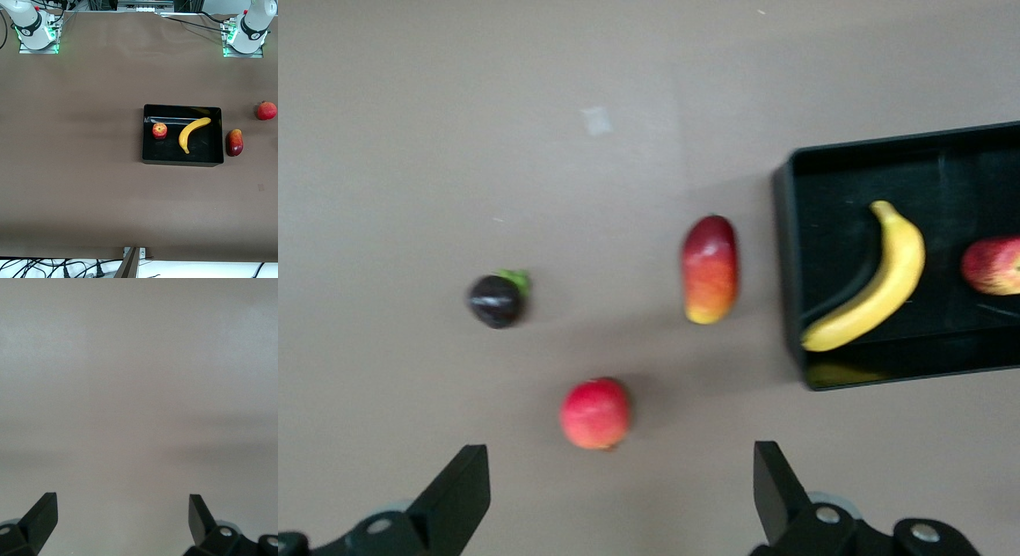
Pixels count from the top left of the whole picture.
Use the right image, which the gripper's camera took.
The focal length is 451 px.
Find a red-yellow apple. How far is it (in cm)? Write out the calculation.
Pixel: (994, 264)
Edge pixels: (991, 239), (991, 295)
Apparent span = 295 - 239 = 56 px
True span: about 6.1 cm
Distance from the camera = focal length * true span / apparent span = 451 * 6.1 / 56 = 49.1 cm
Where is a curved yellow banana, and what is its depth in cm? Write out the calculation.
Pixel: (876, 283)
Edge pixels: (841, 346), (907, 219)
Apparent span = sqrt((907 - 841)^2 + (346 - 219)^2) = 143 px
True span: about 16.0 cm
Distance from the camera = focal length * true span / apparent span = 451 * 16.0 / 143 = 50.5 cm
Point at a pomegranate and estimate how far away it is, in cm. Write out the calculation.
Pixel: (596, 413)
Edge pixels: (560, 413), (630, 413)
Apparent span = 630 - 560 = 70 px
True span: about 8.0 cm
Distance from the camera = focal length * true span / apparent span = 451 * 8.0 / 70 = 51.5 cm
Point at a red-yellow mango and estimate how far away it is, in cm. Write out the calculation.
Pixel: (711, 268)
Edge pixels: (709, 216), (709, 323)
Apparent span = 323 - 216 = 107 px
True span: about 12.0 cm
Distance from the camera = focal length * true span / apparent span = 451 * 12.0 / 107 = 50.6 cm
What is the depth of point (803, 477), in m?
0.579
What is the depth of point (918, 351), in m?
0.503
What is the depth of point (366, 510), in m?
0.593
